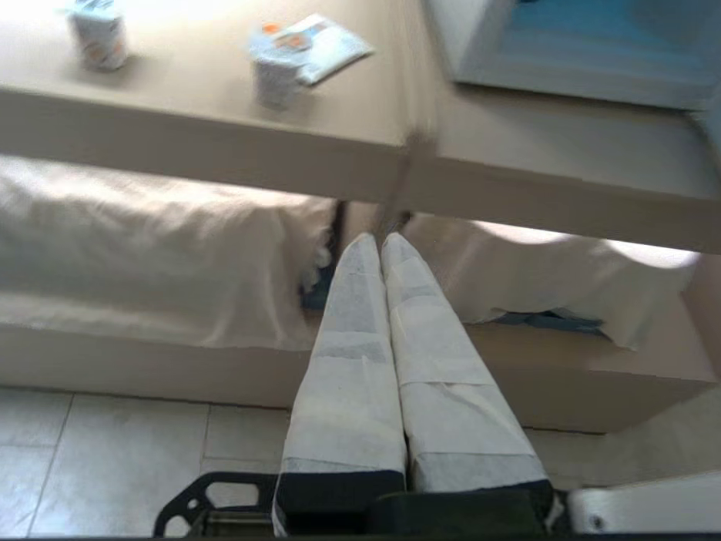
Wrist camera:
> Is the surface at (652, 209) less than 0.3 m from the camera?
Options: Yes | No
No
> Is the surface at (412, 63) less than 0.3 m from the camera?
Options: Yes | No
No
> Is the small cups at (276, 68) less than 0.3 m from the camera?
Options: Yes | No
No
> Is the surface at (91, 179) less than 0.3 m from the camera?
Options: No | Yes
No
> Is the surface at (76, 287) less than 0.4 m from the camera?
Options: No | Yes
No
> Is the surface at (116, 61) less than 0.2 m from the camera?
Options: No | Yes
No
